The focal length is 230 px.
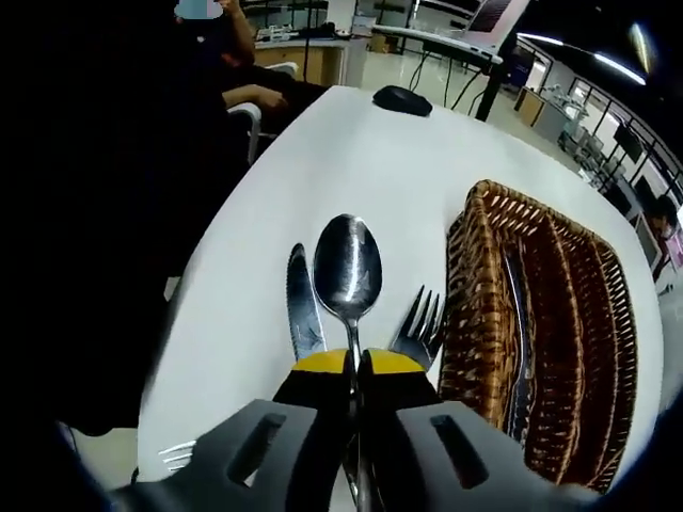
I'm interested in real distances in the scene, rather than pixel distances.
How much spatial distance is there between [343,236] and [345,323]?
54mm

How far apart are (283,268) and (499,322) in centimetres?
13.7

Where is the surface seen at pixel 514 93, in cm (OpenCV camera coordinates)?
(439.3, -426.5, 385.0)

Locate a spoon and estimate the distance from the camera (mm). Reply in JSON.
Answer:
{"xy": [345, 277], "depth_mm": 137}

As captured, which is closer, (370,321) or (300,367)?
(300,367)

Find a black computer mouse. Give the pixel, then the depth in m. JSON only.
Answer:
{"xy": [402, 100], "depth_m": 0.301}

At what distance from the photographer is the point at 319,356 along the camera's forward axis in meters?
0.100

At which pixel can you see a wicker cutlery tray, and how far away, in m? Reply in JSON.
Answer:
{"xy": [480, 320], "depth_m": 0.096}

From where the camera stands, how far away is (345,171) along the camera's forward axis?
0.214m

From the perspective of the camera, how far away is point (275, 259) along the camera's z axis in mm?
155

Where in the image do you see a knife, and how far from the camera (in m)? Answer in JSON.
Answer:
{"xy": [302, 308], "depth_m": 0.136}

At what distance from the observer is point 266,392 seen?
10.6cm

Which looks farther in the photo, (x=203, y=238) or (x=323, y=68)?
(x=323, y=68)

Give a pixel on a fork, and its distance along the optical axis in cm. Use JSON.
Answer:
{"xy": [422, 329], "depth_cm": 13.2}

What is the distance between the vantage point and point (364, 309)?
133 millimetres

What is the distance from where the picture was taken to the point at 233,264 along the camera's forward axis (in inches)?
5.86

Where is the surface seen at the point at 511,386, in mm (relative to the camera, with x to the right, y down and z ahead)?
(109, 96, 106)

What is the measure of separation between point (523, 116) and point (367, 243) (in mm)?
5725

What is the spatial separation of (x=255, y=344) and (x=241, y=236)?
3.34 inches

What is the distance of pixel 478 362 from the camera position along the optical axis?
0.086m

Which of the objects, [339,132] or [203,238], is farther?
[339,132]

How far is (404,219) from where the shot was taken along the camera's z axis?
7.35 inches
